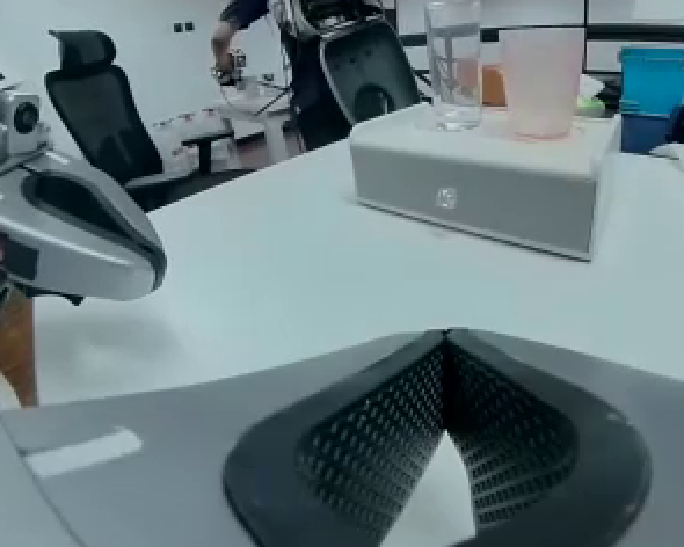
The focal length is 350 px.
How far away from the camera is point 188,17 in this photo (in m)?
2.91

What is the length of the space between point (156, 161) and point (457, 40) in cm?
155.0

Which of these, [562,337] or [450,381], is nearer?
[450,381]

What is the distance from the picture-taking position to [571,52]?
0.646 ft

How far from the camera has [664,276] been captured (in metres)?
0.18

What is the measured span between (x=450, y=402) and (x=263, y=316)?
0.575 ft

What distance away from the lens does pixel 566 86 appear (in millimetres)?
216

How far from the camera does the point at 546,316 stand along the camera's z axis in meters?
0.20

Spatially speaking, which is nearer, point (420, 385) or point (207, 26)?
point (420, 385)

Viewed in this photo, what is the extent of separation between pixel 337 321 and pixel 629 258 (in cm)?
21.8

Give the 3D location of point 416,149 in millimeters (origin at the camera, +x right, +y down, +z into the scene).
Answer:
(62, -106, 287)

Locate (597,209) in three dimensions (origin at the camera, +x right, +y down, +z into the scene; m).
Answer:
(0.170, -0.035, 0.195)

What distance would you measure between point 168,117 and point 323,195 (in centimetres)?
361.0

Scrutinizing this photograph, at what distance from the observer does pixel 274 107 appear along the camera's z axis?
1.25 m

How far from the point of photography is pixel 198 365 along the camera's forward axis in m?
0.23

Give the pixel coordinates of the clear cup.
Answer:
[453,63]

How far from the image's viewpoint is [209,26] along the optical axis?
10.022ft

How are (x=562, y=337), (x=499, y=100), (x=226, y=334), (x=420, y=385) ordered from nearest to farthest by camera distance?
1. (x=420, y=385)
2. (x=562, y=337)
3. (x=226, y=334)
4. (x=499, y=100)

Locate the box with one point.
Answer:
(478, 174)
